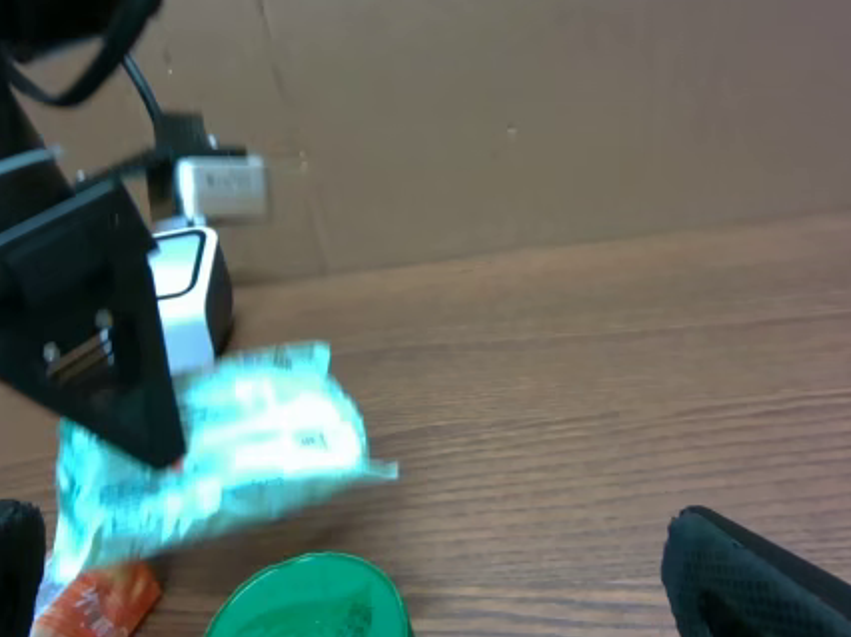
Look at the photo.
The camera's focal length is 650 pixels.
Is the gap between the fingertips and the orange packet smaller than 50 centimeters? Reply YES or NO. YES
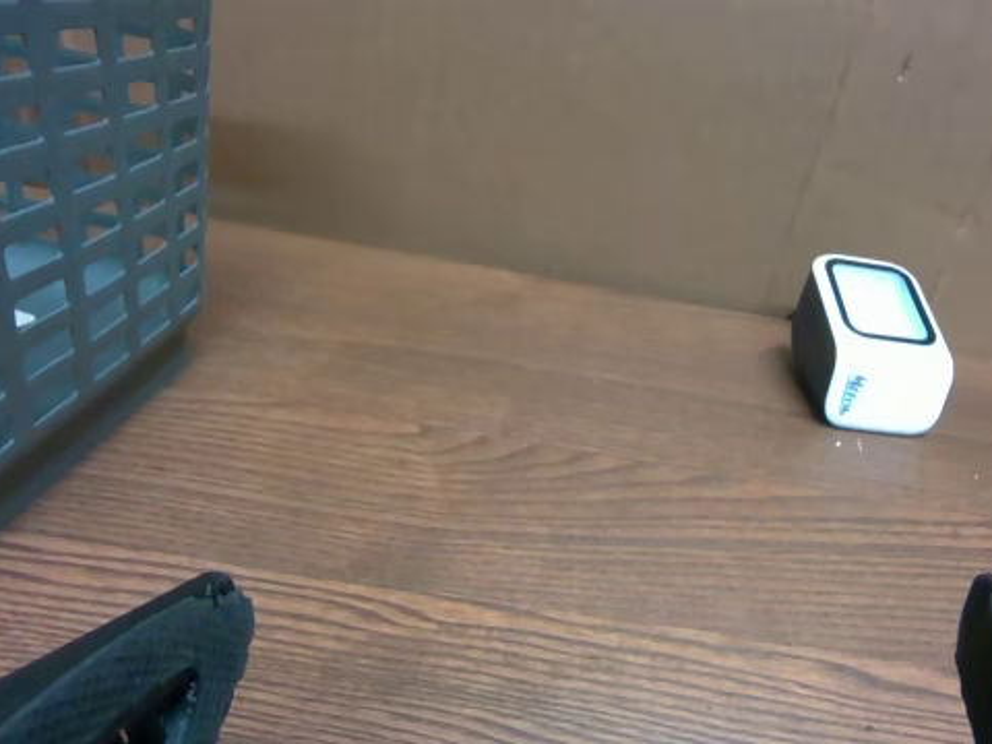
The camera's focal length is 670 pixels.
Is the gap between the fingertips and the basket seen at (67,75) smaller than 60 centimeters? Reply YES or NO. YES
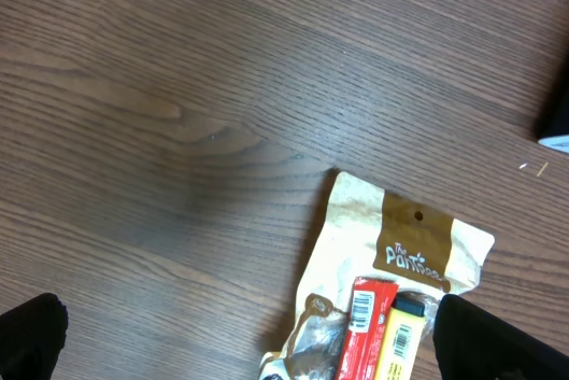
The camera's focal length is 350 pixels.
Is the gap between the fingertips and the snack bag seen at (390,241) smaller than 41 centimeters? Reply YES or NO. YES
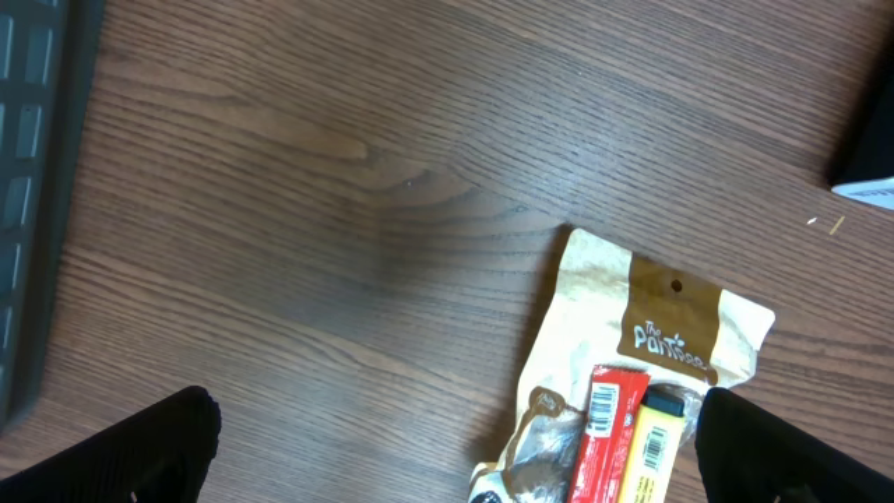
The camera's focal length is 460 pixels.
Is the gap between the fingertips and the snack bag seen at (640,319) smaller than 30 centimeters? Reply YES or NO. YES
